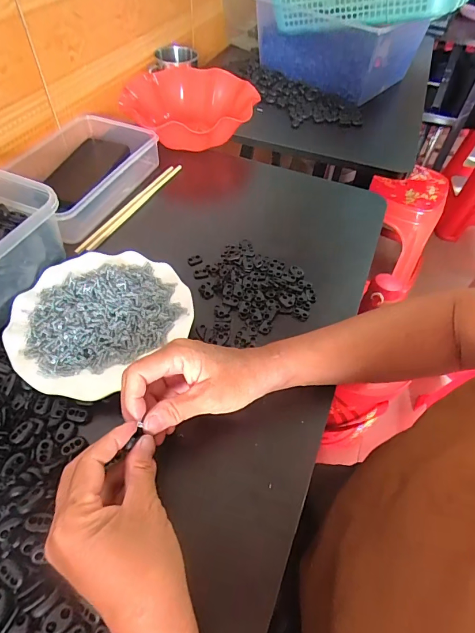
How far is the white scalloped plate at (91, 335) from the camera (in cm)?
40.5
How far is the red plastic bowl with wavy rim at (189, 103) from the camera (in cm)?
67.9
